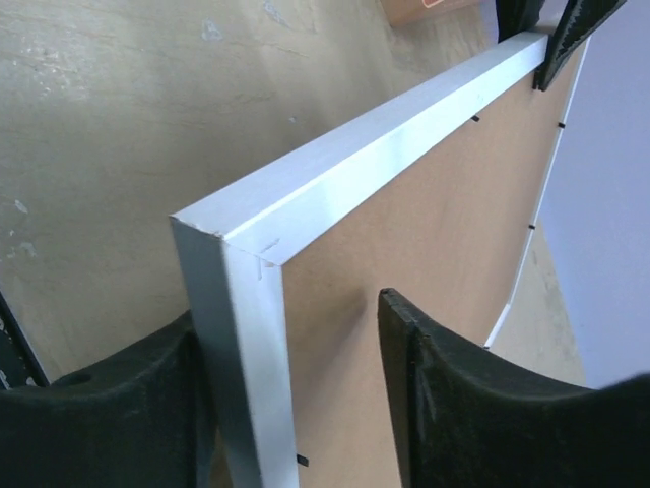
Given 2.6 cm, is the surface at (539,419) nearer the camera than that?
No

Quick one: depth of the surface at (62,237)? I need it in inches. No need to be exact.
9

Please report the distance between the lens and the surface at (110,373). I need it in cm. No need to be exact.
8

